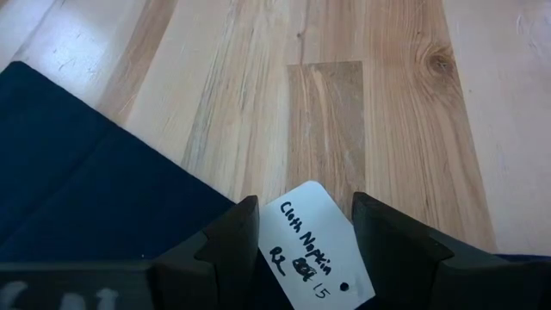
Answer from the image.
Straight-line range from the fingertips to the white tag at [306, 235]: 1.1 cm.
